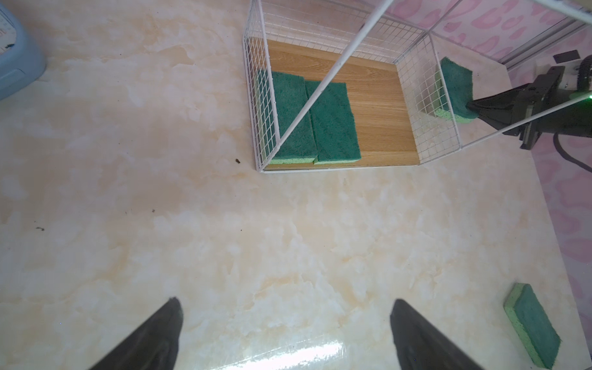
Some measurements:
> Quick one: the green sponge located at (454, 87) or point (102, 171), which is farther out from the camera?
green sponge located at (454, 87)
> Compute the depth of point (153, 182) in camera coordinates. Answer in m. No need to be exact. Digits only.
0.24
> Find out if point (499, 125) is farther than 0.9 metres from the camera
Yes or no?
no
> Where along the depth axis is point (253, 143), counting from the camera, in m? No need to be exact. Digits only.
0.29
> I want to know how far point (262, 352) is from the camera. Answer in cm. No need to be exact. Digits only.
24
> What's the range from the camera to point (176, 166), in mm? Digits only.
248
